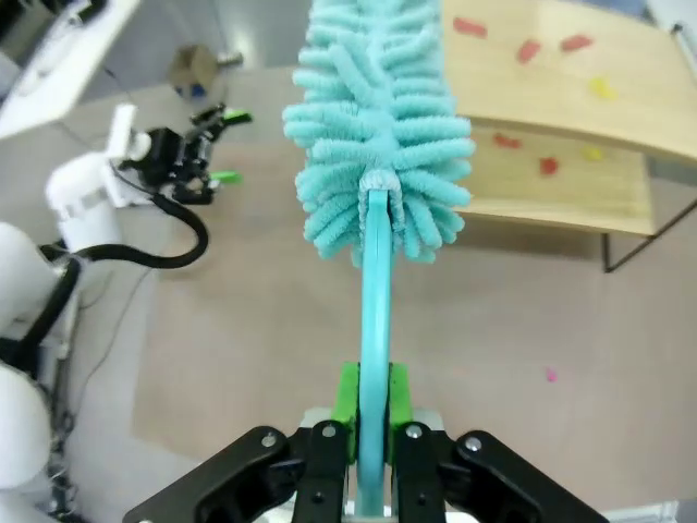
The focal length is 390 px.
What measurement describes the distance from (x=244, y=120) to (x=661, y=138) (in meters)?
0.499

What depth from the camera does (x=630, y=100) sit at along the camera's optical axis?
26.7 cm

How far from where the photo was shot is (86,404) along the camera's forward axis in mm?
1620

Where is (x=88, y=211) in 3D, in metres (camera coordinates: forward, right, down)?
(0.488, -0.382, -0.087)

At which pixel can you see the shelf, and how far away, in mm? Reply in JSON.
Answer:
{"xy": [512, 98], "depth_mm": 286}

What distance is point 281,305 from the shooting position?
0.633 m

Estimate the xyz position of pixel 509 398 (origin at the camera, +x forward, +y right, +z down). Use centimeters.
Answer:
(53.1, 24.0, 19.0)

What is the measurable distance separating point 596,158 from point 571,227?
0.375ft

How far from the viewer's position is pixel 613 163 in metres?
0.436

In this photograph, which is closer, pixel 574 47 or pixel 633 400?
pixel 574 47

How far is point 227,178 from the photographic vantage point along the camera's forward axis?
0.479 meters

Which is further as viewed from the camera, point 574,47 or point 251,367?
point 251,367

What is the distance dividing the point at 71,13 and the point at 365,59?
1.838m

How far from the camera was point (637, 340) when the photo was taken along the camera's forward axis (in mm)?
510

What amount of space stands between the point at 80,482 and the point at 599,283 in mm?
2333

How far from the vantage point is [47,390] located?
5.071 ft

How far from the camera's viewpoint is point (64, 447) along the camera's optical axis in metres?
1.576

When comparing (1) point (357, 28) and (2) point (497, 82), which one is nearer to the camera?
(1) point (357, 28)
